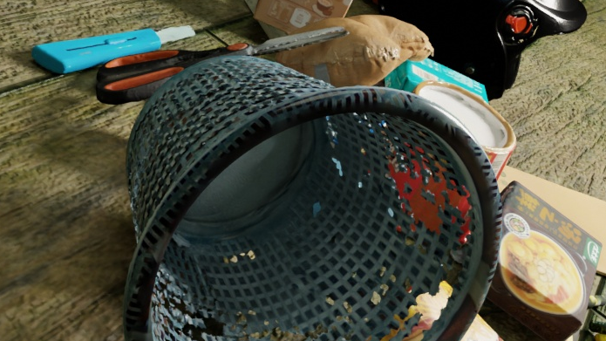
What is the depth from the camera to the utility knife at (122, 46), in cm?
77.0
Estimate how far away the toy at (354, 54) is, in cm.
84.1
